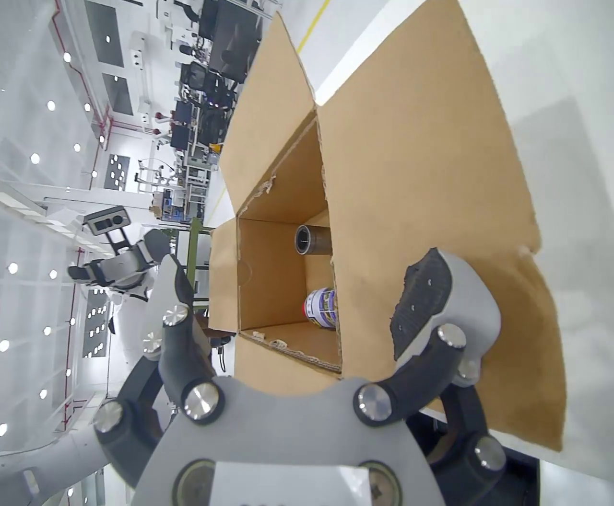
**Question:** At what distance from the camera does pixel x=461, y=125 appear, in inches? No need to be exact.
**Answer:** Its depth is about 4 inches.

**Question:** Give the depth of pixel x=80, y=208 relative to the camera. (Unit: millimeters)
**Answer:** The camera is 4761 millimeters from pixel x=80, y=208.

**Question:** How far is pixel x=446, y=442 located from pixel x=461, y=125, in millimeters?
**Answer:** Just about 133 millimeters.

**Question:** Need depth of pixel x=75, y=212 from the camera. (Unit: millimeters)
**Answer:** It's roughly 4688 millimeters from the lens.

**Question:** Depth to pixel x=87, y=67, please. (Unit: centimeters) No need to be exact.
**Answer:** Close to 475 centimeters.

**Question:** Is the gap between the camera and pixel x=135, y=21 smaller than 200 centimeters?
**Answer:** no

